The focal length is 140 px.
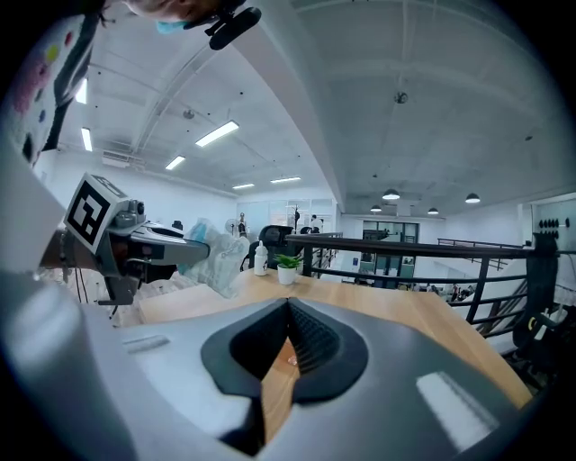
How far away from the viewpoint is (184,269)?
16.6 cm

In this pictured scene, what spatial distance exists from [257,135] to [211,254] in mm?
4324

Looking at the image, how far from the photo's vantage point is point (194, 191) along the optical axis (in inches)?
213.98

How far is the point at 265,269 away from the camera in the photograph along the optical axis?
881 mm

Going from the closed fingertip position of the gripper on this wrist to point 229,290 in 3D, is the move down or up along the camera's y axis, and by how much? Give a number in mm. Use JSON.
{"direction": "down", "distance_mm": 28}

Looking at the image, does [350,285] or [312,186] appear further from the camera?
[312,186]

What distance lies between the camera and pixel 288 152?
422.7 centimetres

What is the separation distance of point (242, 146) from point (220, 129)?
198.3 centimetres

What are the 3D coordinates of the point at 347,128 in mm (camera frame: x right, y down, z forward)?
(1430, -2412, 2627)

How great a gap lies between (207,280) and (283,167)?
224.51 inches

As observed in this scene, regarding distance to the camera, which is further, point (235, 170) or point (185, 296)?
point (235, 170)

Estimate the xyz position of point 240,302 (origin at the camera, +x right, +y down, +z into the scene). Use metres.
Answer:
(-0.200, 0.308, 0.523)

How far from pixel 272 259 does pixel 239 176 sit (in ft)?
19.88

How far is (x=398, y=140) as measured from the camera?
8.279 feet

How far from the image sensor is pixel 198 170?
529.1 cm

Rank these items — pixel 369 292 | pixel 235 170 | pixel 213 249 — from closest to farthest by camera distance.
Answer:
pixel 213 249, pixel 369 292, pixel 235 170

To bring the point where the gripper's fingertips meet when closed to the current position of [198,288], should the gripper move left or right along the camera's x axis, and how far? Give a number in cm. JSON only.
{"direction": "left", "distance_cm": 43.6}

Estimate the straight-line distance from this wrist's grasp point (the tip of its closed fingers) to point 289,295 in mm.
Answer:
575

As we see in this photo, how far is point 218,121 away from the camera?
2729 mm

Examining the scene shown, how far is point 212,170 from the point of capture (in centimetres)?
543.4

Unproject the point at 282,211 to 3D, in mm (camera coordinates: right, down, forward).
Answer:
(-236, -812, 5840)

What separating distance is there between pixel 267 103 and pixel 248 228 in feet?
16.05

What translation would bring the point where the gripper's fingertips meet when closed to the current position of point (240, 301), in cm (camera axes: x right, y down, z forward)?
(-19.5, 25.5, 42.4)

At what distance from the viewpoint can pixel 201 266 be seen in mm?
169

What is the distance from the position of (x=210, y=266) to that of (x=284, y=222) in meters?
5.54

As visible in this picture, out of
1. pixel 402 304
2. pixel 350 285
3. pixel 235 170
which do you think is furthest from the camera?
pixel 235 170

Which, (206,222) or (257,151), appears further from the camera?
(257,151)
